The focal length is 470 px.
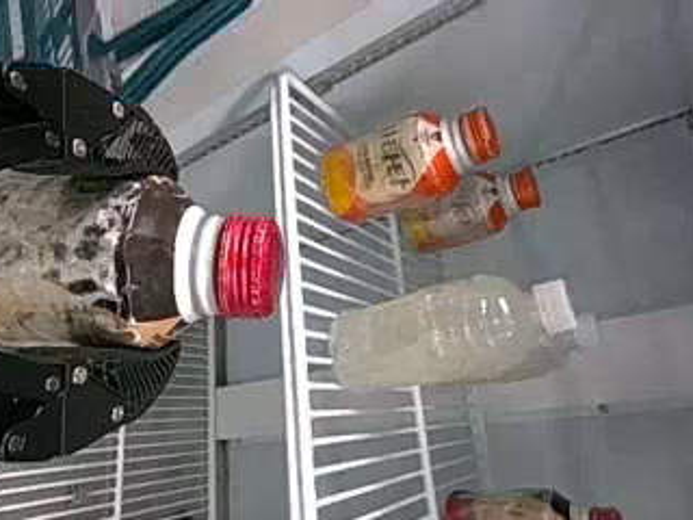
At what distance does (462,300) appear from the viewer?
0.945ft

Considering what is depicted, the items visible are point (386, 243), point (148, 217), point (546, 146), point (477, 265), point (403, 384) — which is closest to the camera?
point (148, 217)

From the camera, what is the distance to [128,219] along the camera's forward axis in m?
0.145

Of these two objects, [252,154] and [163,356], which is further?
[252,154]

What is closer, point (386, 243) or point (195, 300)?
point (195, 300)

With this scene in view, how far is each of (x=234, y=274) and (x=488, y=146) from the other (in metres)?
0.235

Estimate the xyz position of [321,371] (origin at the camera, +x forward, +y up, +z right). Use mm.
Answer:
(324, -77, -18)

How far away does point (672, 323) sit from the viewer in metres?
0.477

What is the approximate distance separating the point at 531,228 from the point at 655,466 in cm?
27.8

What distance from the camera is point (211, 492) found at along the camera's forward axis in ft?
2.450

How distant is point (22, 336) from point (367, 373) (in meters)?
0.207

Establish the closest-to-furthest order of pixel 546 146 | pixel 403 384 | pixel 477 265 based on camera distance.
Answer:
1. pixel 403 384
2. pixel 546 146
3. pixel 477 265

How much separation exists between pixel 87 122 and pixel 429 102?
367 millimetres

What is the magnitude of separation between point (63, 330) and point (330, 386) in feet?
0.649

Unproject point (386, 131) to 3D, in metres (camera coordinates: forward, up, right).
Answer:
(0.351, 0.096, 0.029)

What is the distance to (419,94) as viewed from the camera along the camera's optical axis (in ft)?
1.426

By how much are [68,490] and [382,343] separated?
52.6 cm

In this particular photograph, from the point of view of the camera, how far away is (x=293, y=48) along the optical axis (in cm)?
37.0

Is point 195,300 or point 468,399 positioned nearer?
point 195,300

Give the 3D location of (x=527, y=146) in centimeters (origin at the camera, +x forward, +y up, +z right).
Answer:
(53.4, 12.8, 20.3)

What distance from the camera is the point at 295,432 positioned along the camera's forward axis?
0.280 meters

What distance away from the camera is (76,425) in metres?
0.120

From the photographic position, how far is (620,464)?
1.600ft
